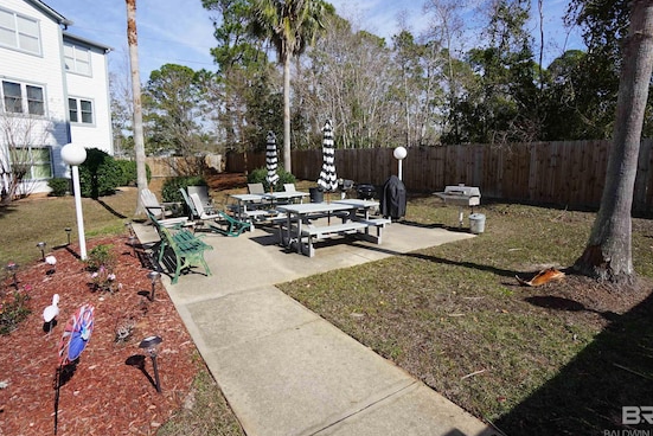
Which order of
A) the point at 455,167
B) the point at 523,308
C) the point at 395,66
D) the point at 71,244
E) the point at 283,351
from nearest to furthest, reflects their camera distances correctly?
the point at 283,351, the point at 523,308, the point at 71,244, the point at 455,167, the point at 395,66

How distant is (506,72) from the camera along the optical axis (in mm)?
13806

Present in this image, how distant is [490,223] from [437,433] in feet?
26.2

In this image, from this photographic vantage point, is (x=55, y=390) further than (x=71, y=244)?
No

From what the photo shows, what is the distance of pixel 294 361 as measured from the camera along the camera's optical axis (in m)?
3.13

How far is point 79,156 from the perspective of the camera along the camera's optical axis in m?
5.70

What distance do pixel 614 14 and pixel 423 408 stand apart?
14.0m

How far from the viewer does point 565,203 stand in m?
10.6

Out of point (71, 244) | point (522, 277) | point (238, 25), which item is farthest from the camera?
point (238, 25)

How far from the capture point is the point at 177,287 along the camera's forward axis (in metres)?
4.98

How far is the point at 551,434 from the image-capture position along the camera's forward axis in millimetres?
2266

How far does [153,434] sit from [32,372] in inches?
61.3

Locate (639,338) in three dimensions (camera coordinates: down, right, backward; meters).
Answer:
(1.15, 3.00, -3.37)

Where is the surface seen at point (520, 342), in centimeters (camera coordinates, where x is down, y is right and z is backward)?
(119, 187, -336)

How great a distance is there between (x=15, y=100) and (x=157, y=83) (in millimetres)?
18759

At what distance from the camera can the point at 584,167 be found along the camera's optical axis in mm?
10124

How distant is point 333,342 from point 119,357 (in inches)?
78.6

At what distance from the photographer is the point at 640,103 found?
162 inches

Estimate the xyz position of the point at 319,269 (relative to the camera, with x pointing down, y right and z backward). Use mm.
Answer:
(852, -121, -5754)

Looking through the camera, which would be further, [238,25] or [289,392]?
[238,25]

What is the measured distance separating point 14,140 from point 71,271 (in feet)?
43.1

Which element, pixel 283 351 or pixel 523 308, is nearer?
pixel 283 351

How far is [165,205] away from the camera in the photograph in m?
9.43
